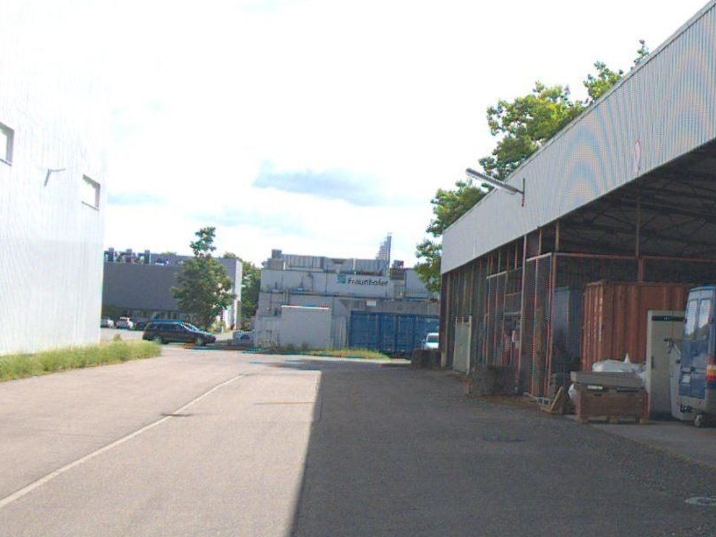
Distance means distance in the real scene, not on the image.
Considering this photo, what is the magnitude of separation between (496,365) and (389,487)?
96.4 ft

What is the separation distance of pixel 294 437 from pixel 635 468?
18.3 feet

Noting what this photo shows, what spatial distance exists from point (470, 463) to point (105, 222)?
4648cm

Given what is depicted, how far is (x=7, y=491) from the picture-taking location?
13447mm

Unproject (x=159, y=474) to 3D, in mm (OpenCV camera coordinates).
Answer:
(-2072, 2068, 15174)

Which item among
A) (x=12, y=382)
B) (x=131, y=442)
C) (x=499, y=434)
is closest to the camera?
(x=131, y=442)

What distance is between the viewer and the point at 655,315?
25959mm

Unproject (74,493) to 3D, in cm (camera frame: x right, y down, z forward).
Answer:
(-262, 200, 1352)

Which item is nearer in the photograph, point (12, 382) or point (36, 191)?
point (12, 382)

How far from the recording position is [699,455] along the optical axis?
17.8m

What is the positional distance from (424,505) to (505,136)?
5979 cm

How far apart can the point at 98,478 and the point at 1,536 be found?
3.92 m

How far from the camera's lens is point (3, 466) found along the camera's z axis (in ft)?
50.8

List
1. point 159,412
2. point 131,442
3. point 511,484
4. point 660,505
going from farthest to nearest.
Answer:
point 159,412 > point 131,442 > point 511,484 > point 660,505

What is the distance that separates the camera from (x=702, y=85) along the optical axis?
1825 centimetres

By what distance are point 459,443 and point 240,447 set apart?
3.10 metres

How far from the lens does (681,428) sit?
23.3m

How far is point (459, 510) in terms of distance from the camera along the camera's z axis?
12.2m

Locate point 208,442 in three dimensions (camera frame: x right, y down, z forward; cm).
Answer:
(-202, 226, 1953)

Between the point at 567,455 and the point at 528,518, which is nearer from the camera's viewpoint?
the point at 528,518

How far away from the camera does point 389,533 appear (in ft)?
35.5

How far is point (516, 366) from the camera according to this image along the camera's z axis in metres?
34.7

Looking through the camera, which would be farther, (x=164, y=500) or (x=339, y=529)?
(x=164, y=500)
